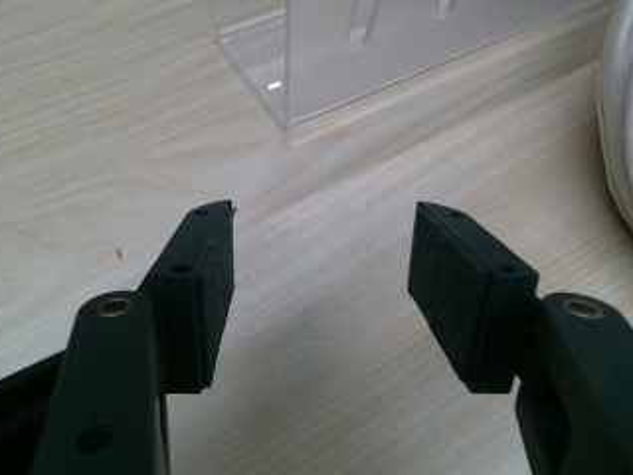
In this picture, how far from the camera is the surface at (171, 272)?
a) 7 centimetres
b) 19 centimetres
c) 5 centimetres
d) 12 centimetres
Answer: a) 7 centimetres
In this picture, how far from the camera is the surface at (260, 284)?
a) 9 centimetres
b) 14 centimetres
Answer: b) 14 centimetres
In this picture, how far from the camera is the surface at (103, 42)?
a) 41 centimetres
b) 19 centimetres
Answer: b) 19 centimetres
In this picture, how far from the camera is the surface at (184, 86)?
a) 18 centimetres
b) 9 centimetres
Answer: a) 18 centimetres
In this picture, how far from the camera is the surface at (147, 194)?
a) 15 centimetres
b) 60 centimetres
c) 30 centimetres
Answer: a) 15 centimetres
In this picture, how far from the camera is the surface at (222, 54)?
a) 9 centimetres
b) 19 centimetres
c) 13 centimetres
Answer: b) 19 centimetres
Estimate how far from the lens the surface at (10, 264) is.
a) 7 centimetres
b) 13 centimetres
Answer: b) 13 centimetres
